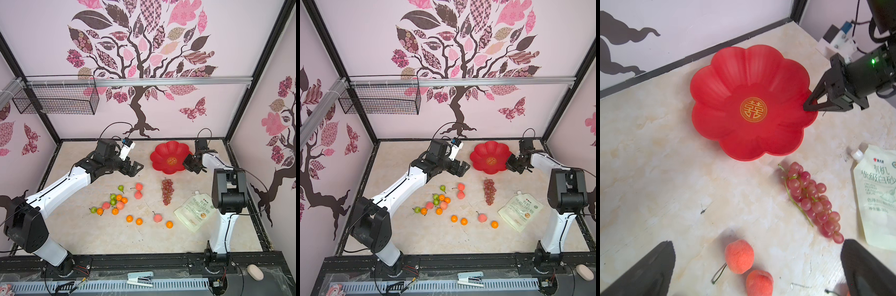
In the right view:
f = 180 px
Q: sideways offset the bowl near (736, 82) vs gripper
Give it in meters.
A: left 0.040 meters
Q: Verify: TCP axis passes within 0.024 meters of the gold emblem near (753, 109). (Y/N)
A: Y
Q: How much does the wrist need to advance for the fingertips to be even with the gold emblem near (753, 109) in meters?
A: about 0.334 meters
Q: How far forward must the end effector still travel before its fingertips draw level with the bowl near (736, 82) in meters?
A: about 0.372 meters
